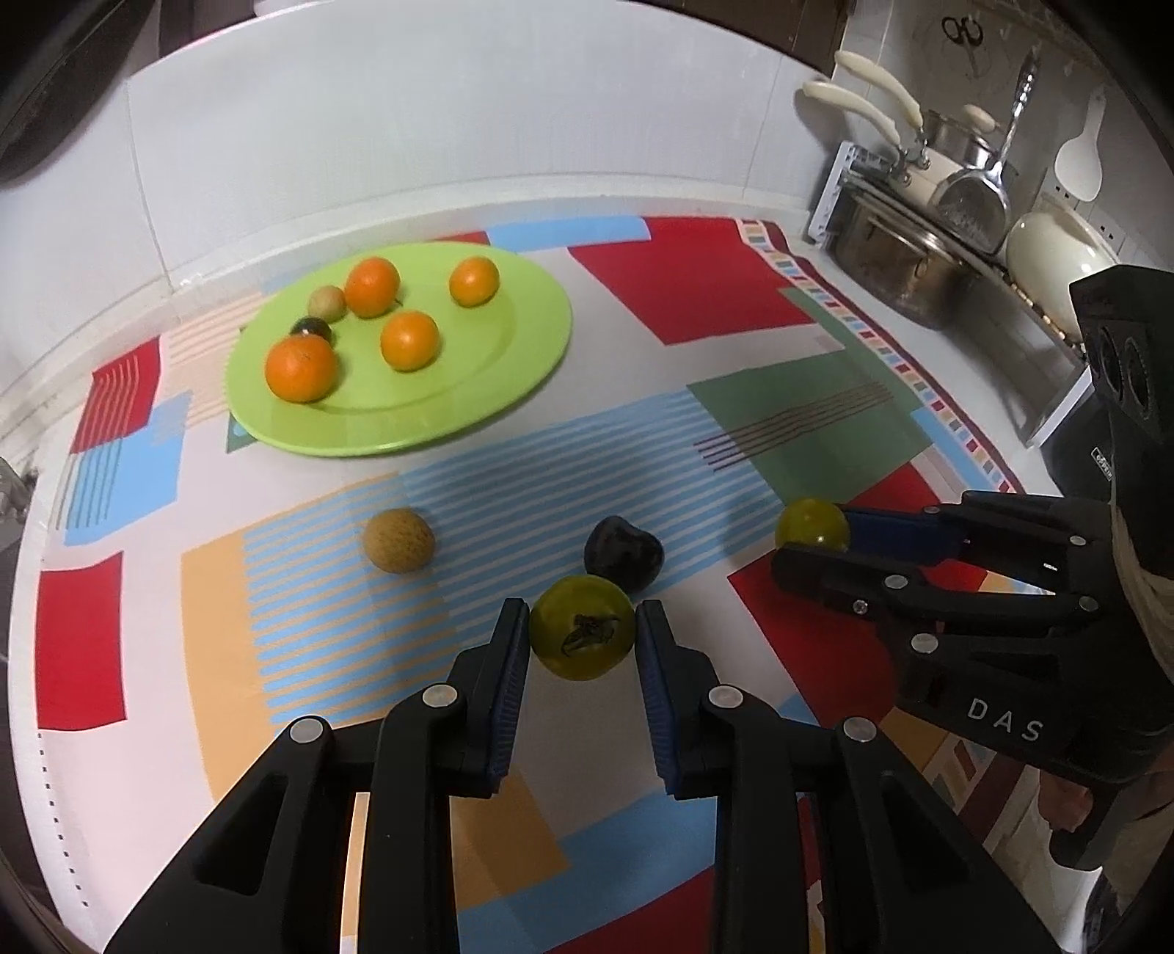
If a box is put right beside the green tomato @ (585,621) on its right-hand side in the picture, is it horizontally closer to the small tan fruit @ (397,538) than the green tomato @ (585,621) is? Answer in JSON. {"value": "no"}
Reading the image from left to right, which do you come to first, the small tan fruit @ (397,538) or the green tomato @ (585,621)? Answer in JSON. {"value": "the small tan fruit"}
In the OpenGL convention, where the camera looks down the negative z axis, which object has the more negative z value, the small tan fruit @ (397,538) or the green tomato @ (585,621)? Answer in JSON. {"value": "the small tan fruit"}
